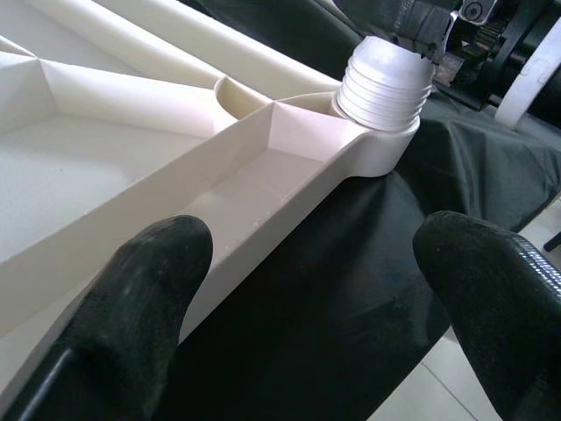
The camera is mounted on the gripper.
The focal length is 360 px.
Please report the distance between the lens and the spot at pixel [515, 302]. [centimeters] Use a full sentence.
In this image, the depth of the spot at pixel [515, 302] is roughly 6.6 centimeters.
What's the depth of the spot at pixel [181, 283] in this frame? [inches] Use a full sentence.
From the lens, the spot at pixel [181, 283] is about 3.1 inches away.
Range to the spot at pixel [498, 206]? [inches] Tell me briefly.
The depth of the spot at pixel [498, 206] is 8.9 inches.
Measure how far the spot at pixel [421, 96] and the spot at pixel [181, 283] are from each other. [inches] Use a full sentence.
The spot at pixel [181, 283] lies at a distance from the spot at pixel [421, 96] of about 6.6 inches.
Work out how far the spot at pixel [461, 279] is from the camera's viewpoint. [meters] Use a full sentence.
The distance between the lens and the spot at pixel [461, 279] is 0.080 meters.
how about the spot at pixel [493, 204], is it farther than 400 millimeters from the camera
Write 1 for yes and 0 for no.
0
